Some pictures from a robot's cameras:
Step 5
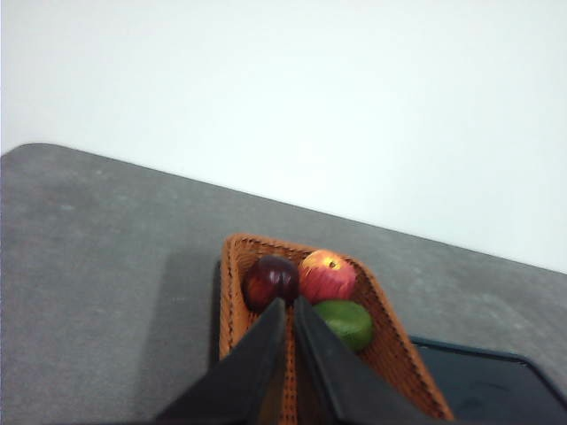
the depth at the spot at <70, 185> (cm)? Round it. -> Somewhere near 59 cm.
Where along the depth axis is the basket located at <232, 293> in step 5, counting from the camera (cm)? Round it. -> The basket located at <232, 293> in step 5 sits about 39 cm away.
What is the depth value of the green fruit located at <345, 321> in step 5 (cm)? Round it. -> It's about 41 cm away.
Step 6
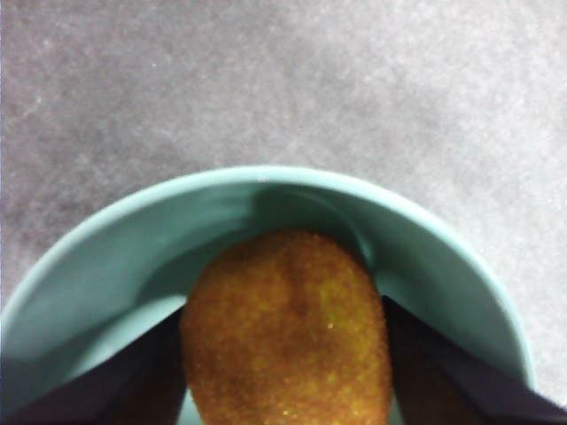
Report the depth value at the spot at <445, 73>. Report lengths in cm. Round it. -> Looks like 13 cm.
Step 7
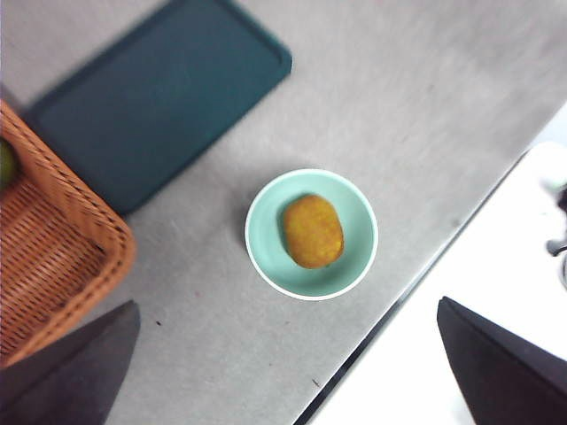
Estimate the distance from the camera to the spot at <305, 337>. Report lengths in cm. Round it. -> It's roughly 39 cm from the lens.
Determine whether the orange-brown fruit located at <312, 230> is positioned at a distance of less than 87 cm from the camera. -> Yep.
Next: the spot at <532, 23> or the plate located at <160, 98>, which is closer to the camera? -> Pretty sure it's the plate located at <160, 98>.
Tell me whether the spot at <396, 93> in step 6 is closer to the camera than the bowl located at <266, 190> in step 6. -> Nope.
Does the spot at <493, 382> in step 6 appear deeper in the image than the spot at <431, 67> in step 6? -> Nope.
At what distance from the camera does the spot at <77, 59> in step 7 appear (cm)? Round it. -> That's 45 cm.
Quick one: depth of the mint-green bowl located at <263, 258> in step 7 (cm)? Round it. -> About 39 cm.
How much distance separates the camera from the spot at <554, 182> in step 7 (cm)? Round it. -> Roughly 45 cm.
